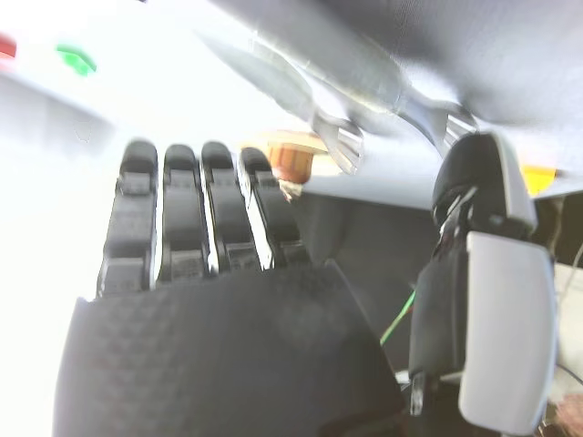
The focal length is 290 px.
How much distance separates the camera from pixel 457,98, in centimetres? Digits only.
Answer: 18.0
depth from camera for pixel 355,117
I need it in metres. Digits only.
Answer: 0.251
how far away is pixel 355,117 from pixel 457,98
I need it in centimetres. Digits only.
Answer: 8.8
